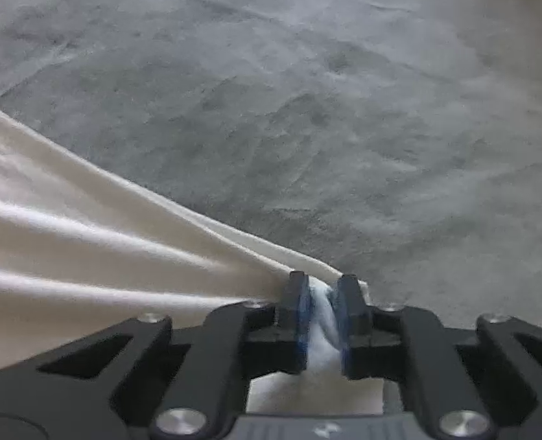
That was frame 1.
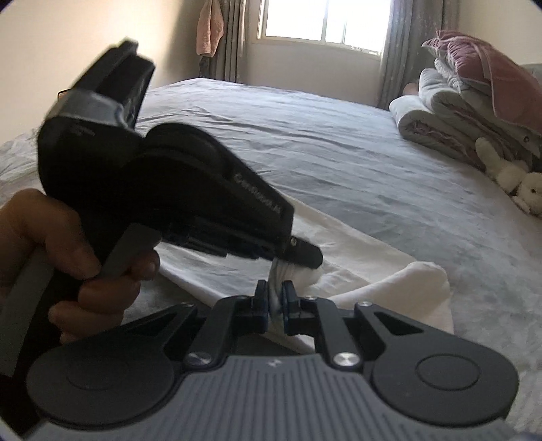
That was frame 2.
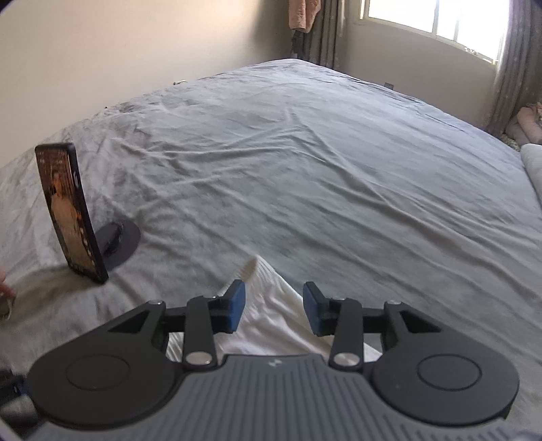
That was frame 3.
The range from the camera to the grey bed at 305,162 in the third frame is 17.1 inches.
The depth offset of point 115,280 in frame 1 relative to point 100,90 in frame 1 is -1.9 inches.
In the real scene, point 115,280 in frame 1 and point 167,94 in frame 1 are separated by 3.7 inches, point to point.
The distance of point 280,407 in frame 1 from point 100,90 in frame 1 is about 6.0 inches.
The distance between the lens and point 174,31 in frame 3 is 46.3 inches.
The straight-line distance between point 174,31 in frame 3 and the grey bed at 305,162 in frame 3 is 60.1 inches.
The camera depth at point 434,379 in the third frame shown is 1.7 inches.
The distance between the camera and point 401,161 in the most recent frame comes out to 18.9 inches.
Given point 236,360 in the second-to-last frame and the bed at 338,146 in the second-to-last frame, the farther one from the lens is the bed at 338,146 in the second-to-last frame.
